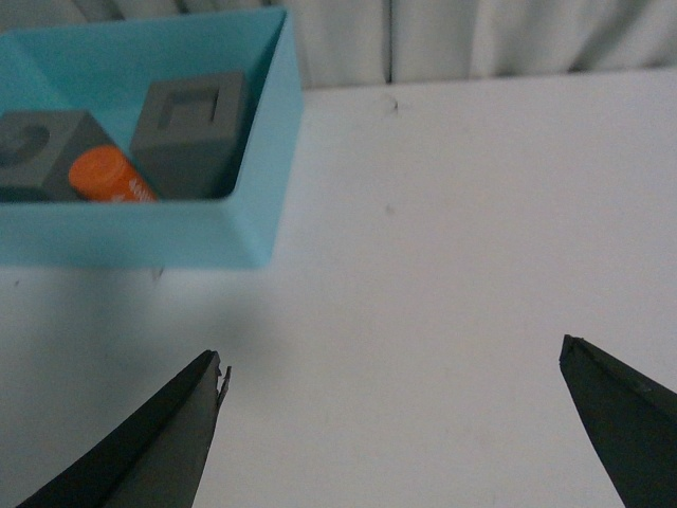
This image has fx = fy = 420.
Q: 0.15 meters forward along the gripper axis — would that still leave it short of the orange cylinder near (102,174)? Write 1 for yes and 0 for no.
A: 1
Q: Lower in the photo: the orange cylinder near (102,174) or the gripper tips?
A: The gripper tips are lower in the photo.
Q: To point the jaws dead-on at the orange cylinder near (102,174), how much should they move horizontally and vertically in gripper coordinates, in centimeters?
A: Move 20.4 centimeters left and 4.2 centimeters down.
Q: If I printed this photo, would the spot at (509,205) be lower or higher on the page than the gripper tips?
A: The spot at (509,205) is higher in the photo.
